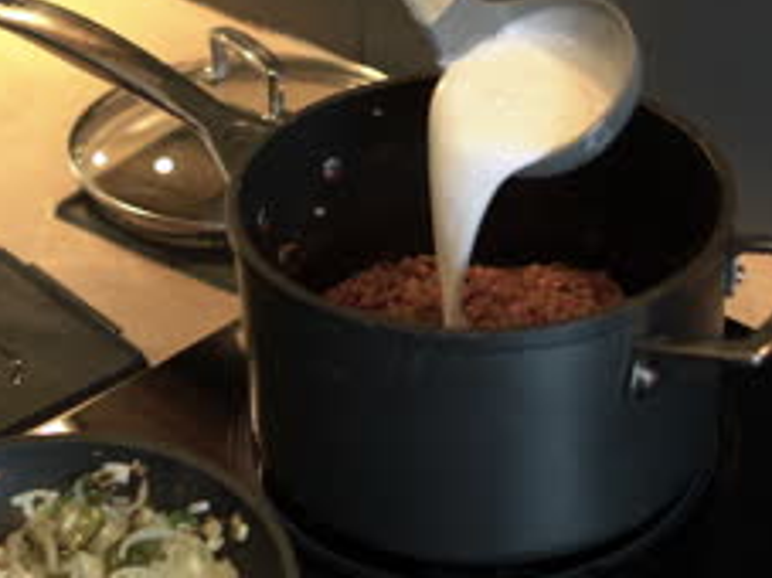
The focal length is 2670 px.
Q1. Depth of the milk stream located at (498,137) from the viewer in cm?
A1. 105.9

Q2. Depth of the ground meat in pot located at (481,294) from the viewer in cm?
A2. 111.9

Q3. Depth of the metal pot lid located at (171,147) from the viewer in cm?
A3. 133.2

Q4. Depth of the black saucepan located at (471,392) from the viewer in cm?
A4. 96.7

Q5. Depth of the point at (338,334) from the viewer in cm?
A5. 97.3

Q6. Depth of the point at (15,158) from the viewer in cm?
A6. 136.7

